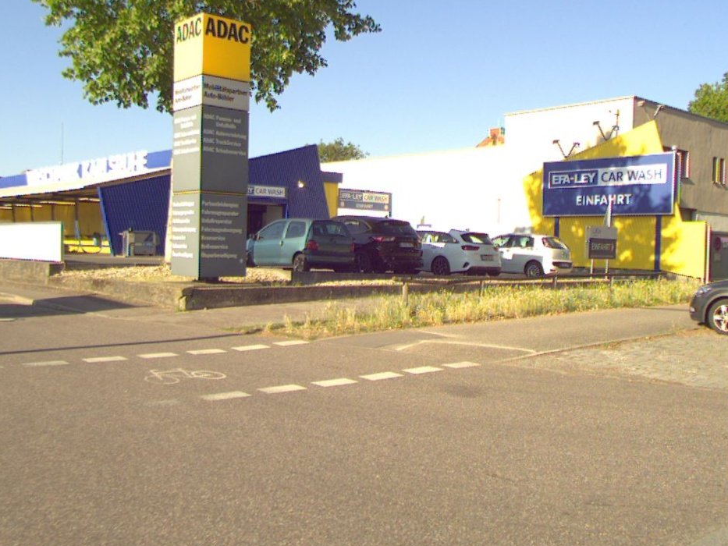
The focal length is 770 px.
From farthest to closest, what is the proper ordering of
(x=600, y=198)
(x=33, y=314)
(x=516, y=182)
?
(x=516, y=182) > (x=600, y=198) > (x=33, y=314)

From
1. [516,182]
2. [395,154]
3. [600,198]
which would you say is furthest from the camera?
[395,154]

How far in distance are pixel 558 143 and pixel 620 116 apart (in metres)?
3.32

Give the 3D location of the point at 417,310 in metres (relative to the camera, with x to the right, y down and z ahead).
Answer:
(0.93, 0.65, 13.76)

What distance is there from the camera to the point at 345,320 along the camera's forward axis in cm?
1266

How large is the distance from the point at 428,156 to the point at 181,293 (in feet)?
101

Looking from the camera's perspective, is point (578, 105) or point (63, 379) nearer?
point (63, 379)

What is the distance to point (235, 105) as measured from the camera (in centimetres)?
1555

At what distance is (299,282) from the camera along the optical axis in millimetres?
16879

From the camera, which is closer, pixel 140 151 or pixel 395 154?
pixel 140 151

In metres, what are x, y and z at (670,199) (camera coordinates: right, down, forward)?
(11.72, -2.72, 30.30)

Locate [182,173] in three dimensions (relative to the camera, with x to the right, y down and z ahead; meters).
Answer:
(-3.72, -1.95, 15.63)

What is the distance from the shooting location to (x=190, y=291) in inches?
555

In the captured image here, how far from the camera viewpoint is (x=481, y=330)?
1243 cm

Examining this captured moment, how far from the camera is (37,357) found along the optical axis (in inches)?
343

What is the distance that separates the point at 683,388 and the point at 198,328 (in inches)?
264

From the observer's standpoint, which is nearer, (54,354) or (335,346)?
(54,354)

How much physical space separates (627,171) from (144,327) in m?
24.7

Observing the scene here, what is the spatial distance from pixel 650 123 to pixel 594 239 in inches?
367

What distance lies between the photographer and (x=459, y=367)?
9261 millimetres

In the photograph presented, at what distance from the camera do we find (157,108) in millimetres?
19272

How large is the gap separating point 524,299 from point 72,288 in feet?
33.5

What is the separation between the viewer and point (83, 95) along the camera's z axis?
1870 cm
